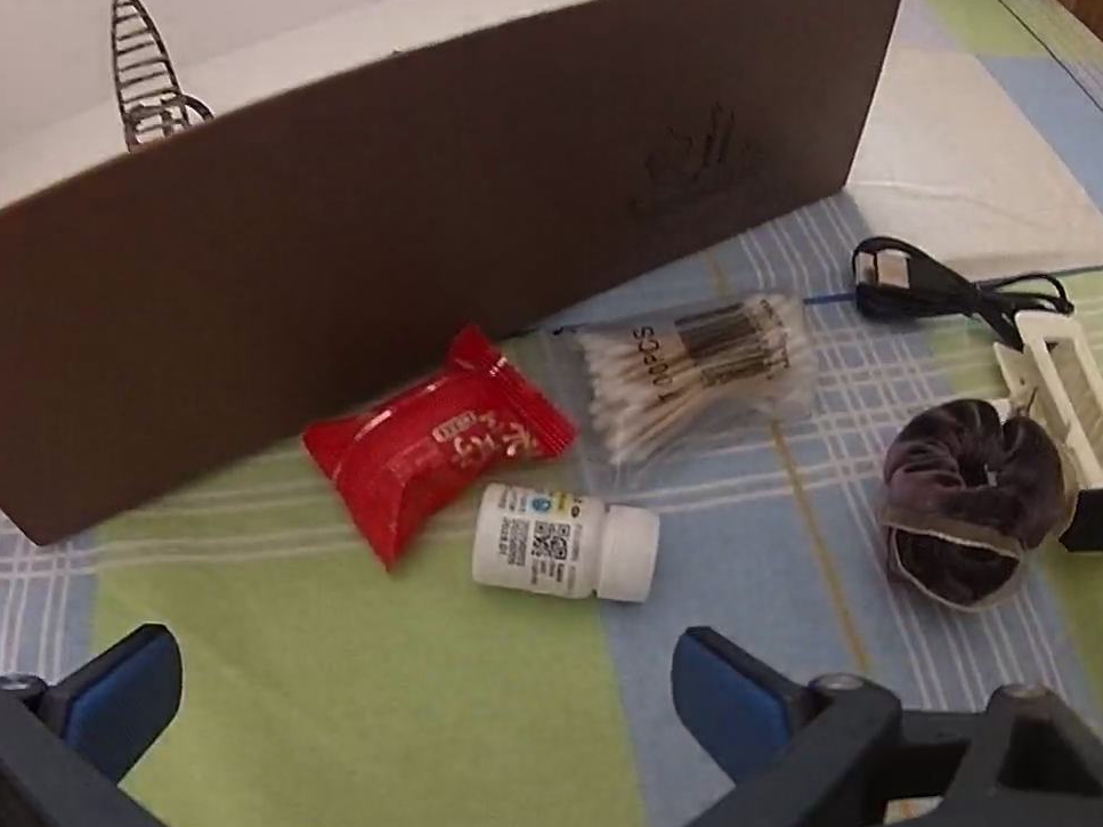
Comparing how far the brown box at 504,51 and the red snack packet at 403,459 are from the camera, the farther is the red snack packet.
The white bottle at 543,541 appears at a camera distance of 217 millimetres.
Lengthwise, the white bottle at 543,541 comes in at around 48 millimetres.
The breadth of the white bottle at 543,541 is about 27 millimetres.
